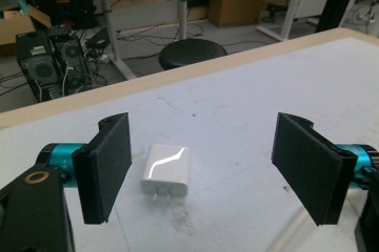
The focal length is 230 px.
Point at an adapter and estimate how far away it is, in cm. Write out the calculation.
Location: (166, 170)
Endpoints: (164, 195), (166, 145)
Span in pixels = √((166 − 164)² + (195 − 145)²) = 50 px
Real span ≈ 5.5 cm
Distance = focal length × real span / span in pixels = 230 × 5.5 / 50 = 25.3 cm
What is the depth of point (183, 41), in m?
1.108
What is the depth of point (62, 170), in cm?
7.8
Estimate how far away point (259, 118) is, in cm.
33.4
